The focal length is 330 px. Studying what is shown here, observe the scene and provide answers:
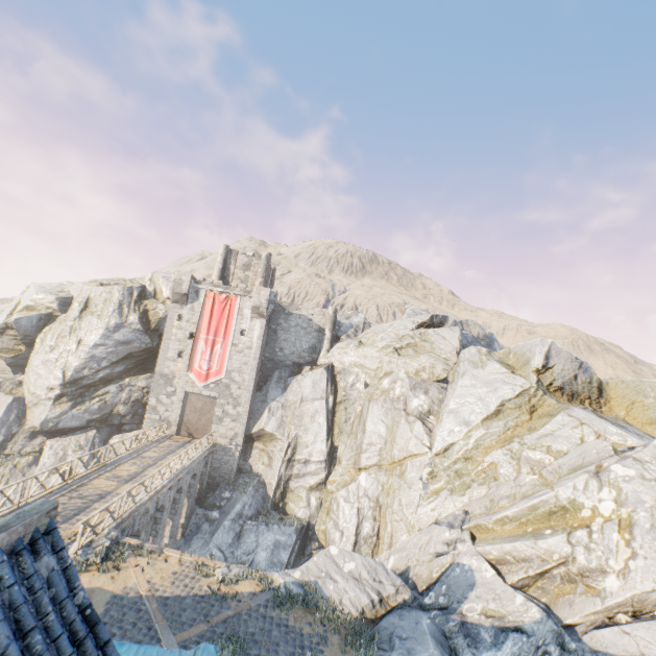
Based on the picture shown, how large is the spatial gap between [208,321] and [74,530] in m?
19.6

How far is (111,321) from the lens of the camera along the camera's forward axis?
31032 millimetres

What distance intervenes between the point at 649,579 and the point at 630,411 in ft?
47.9

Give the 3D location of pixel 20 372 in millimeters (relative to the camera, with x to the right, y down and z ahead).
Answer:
(-30565, 4496, 33111)

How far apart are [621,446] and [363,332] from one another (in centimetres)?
2251

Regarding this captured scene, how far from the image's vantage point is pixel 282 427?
3023cm

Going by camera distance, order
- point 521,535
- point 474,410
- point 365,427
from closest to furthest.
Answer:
point 521,535 < point 474,410 < point 365,427

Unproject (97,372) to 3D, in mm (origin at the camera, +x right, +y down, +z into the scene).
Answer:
(-20815, 4088, 30110)

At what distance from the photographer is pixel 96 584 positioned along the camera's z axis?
1101cm

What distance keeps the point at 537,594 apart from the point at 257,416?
2433 cm

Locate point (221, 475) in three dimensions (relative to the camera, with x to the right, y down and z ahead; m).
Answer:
(-9.54, 13.22, 29.91)

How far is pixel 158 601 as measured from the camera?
424 inches

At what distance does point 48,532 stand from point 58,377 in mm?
33603

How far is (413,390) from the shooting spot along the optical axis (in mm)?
25293

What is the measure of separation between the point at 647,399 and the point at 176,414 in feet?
113

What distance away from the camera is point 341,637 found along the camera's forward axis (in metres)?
10.5

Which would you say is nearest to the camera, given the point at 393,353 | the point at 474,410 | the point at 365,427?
the point at 474,410

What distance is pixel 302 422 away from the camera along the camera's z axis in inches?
1176

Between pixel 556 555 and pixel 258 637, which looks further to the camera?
pixel 556 555

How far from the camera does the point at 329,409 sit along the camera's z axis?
2977 centimetres

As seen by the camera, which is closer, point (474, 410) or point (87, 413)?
point (474, 410)

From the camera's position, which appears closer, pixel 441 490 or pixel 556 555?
pixel 556 555

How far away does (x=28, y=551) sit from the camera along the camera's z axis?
9.61 feet
